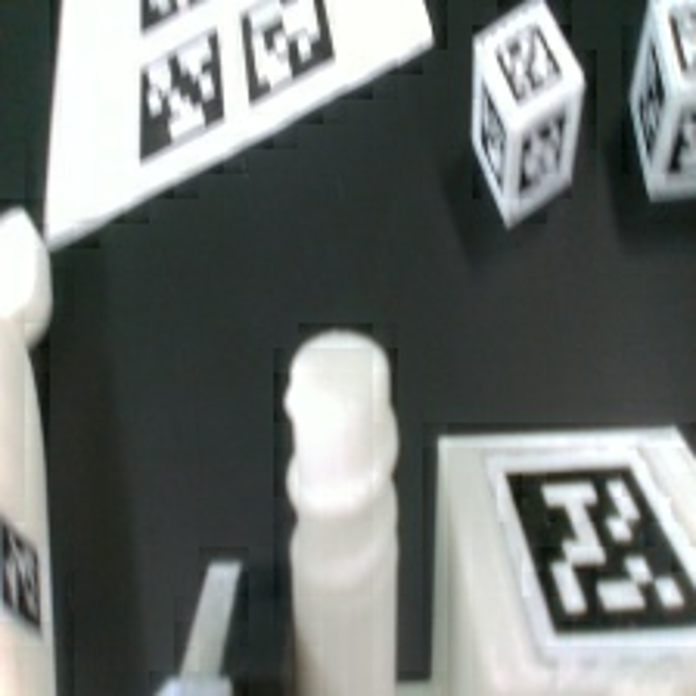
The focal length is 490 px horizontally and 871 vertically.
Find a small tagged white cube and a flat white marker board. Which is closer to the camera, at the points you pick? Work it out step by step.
Small tagged white cube: pixel (523, 113), depth ≈ 18.3 cm
Flat white marker board: pixel (219, 79), depth ≈ 26.2 cm
Comparison: 18.3 < 26.2
Answer: small tagged white cube
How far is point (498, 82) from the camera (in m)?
0.191
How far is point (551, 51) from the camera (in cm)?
19.1
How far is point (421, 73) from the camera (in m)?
0.243
